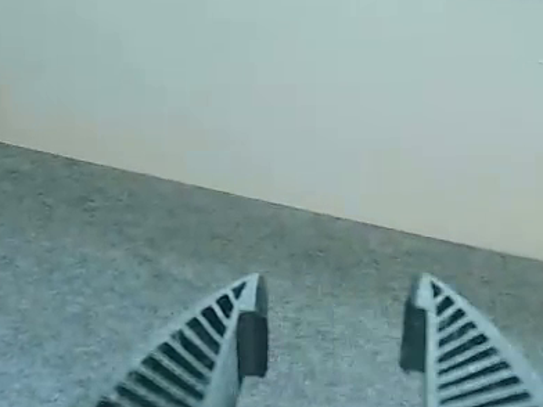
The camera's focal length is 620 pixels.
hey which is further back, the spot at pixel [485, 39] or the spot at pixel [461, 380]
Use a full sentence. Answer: Between the spot at pixel [485, 39] and the spot at pixel [461, 380], the more distant from the lens is the spot at pixel [485, 39].
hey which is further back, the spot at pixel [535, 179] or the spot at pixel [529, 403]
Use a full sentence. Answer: Between the spot at pixel [535, 179] and the spot at pixel [529, 403], the more distant from the lens is the spot at pixel [535, 179].
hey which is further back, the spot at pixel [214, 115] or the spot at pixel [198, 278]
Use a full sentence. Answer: Between the spot at pixel [214, 115] and the spot at pixel [198, 278], the more distant from the lens is the spot at pixel [214, 115].
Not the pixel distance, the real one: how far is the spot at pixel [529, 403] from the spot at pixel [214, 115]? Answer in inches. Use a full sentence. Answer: A string stretched from the spot at pixel [529, 403] to the spot at pixel [214, 115] would measure 17.0 inches.
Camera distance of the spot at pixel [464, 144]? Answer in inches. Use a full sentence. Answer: In this image, the depth of the spot at pixel [464, 144] is roughly 18.4 inches.
